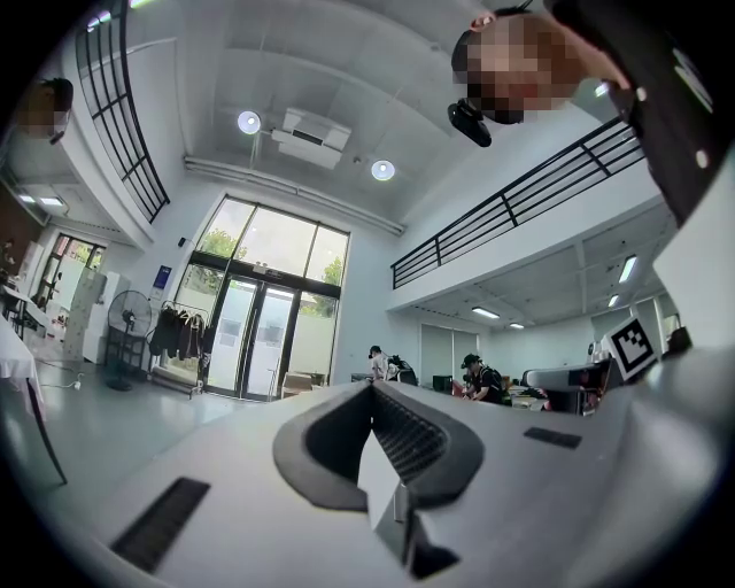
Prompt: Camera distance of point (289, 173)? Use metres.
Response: 3.81 metres.

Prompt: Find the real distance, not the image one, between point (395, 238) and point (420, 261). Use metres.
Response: 1.71 metres.

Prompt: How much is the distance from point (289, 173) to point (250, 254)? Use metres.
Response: 2.40 metres.

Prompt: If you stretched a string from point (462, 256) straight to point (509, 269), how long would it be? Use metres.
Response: 0.79 metres.

